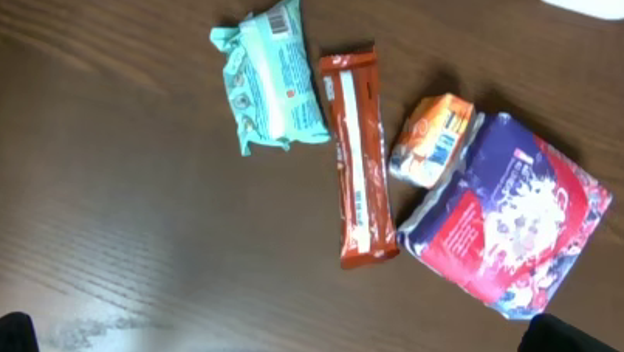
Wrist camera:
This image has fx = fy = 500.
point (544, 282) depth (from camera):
41 cm
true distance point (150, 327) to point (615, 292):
43 cm
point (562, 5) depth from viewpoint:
46 cm
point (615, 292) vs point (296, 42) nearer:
point (296, 42)
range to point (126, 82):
40 cm
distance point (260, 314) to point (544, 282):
23 cm
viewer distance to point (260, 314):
44 cm
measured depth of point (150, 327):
42 cm
